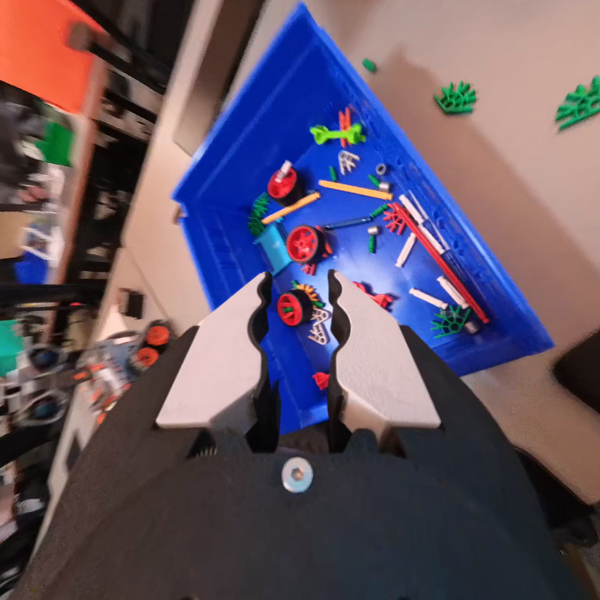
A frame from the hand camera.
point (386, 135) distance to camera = 17.7 cm.
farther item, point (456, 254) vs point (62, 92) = Point (62, 92).
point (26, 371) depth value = 33.8 cm.
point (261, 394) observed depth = 7.1 cm.
